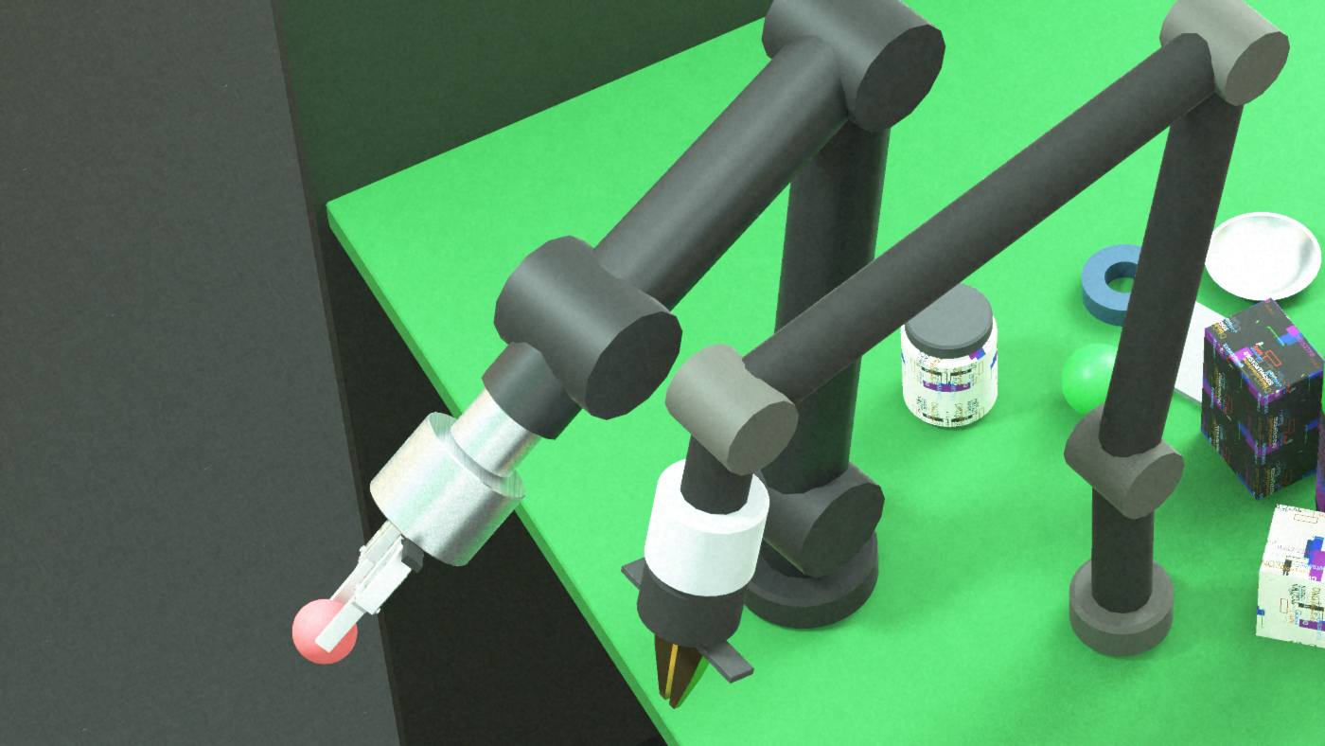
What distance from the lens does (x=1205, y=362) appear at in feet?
12.095

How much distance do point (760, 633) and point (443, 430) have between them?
0.496 meters

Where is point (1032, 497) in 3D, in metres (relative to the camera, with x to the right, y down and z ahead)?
(0.277, 0.093, 3.723)

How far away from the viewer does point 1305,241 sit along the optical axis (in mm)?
3851

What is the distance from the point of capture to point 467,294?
388.4 cm

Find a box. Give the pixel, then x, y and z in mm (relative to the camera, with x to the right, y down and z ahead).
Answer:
[1262, 398], at (436, 18, 3615)

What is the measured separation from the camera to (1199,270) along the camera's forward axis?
3364 millimetres

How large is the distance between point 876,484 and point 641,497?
228 mm

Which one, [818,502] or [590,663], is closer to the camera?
[818,502]

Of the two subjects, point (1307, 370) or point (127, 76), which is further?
point (127, 76)

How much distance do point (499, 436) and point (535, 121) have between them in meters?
0.817

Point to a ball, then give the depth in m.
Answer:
[313,629], 3.266 m

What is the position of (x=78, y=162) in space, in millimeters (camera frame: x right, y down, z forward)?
(-613, -221, 5217)

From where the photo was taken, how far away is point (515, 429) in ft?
10.547

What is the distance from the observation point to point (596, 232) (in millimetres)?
3917

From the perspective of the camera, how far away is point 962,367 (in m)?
3.711

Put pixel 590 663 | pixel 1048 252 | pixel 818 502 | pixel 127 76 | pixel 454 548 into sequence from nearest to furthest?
pixel 454 548, pixel 818 502, pixel 1048 252, pixel 590 663, pixel 127 76

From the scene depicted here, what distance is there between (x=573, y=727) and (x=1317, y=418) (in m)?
1.151

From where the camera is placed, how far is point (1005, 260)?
12.705ft
